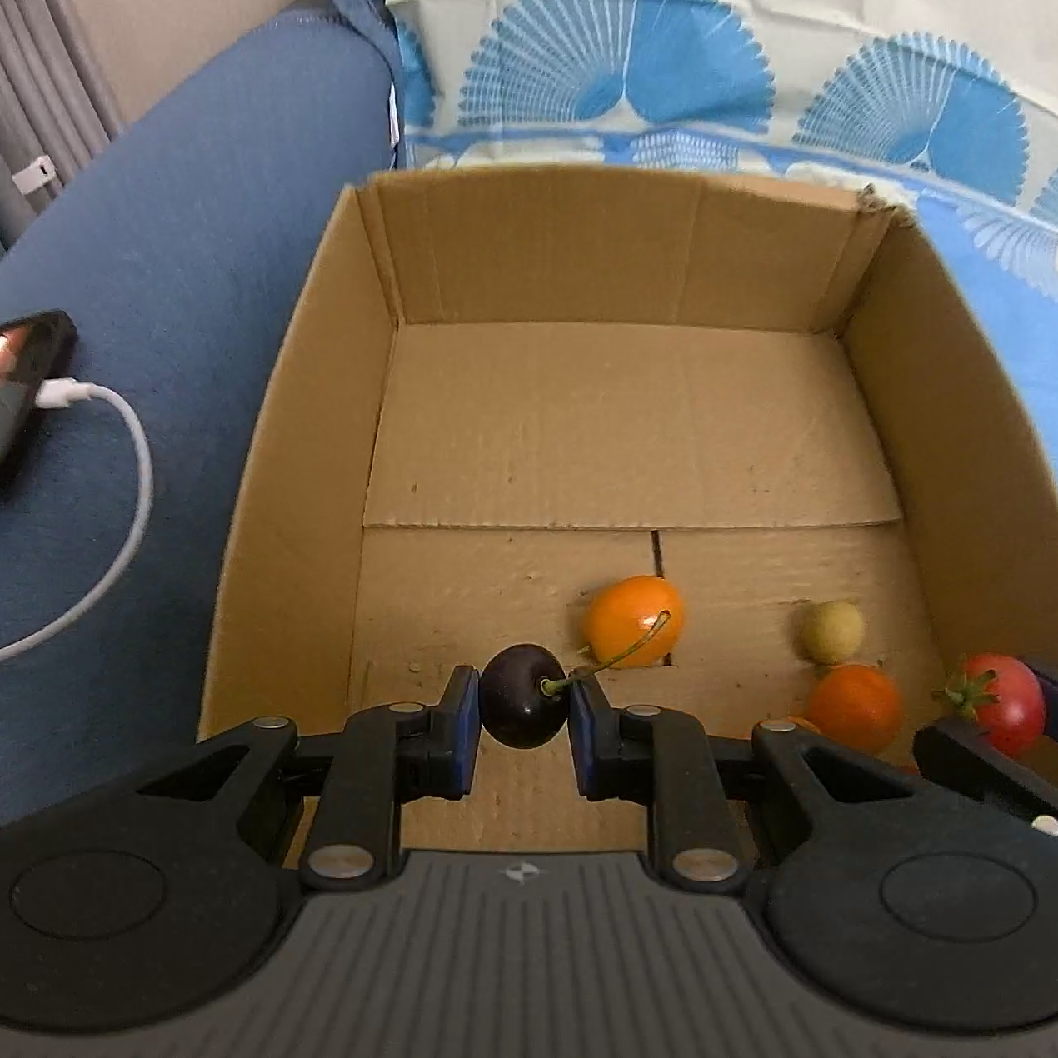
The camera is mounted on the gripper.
| camera range to the dark cherry | 13 centimeters |
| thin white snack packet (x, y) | Not in this picture |
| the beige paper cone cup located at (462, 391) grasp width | No beige paper cone cup visible |
| open cardboard box (x, y) | (311, 409) |
| small pale green fruit position in the image | (830, 631) |
| orange-yellow fruit pixel | (634, 619) |
